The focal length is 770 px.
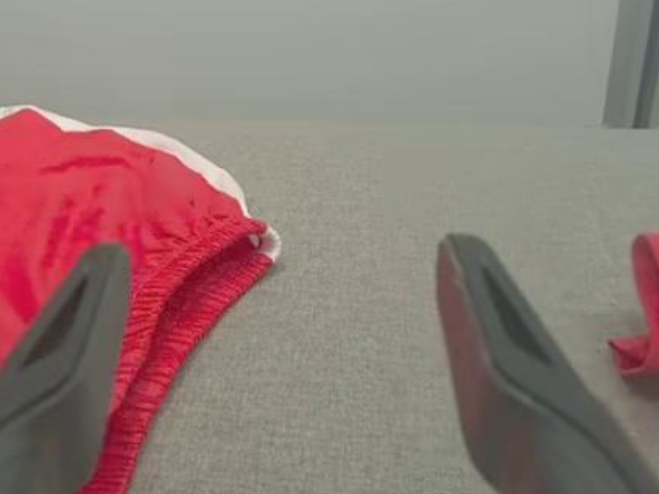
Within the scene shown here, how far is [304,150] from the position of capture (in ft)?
1.520

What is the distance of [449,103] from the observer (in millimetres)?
818

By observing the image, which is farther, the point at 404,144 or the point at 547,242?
the point at 404,144

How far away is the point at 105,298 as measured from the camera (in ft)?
0.308

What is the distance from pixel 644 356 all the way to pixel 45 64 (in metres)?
0.760

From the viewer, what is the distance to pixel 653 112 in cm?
79.2

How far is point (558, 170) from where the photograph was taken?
0.437 meters

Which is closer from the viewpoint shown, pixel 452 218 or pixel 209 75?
pixel 452 218

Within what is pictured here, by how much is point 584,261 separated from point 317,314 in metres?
0.125

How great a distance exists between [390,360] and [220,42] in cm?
59.6

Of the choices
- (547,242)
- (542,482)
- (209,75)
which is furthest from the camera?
(209,75)

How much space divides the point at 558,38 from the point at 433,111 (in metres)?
0.143

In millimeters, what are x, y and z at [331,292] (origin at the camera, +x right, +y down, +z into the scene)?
(0, 19, 330)

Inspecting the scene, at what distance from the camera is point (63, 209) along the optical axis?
357 mm

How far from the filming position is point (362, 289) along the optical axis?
331 millimetres

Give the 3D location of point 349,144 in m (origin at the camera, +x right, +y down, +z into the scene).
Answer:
(0.012, -0.064, 0.472)

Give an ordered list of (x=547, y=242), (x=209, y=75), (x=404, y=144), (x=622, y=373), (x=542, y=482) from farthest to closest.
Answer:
1. (x=209, y=75)
2. (x=404, y=144)
3. (x=547, y=242)
4. (x=622, y=373)
5. (x=542, y=482)

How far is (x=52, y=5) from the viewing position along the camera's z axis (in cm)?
81.1

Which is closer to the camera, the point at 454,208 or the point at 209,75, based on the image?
the point at 454,208

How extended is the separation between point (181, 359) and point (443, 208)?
0.544 ft

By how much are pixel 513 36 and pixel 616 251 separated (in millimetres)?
468

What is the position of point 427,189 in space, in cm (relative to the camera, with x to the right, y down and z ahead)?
(5.2, -3.1, 41.2)

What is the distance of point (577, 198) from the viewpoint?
1.326ft
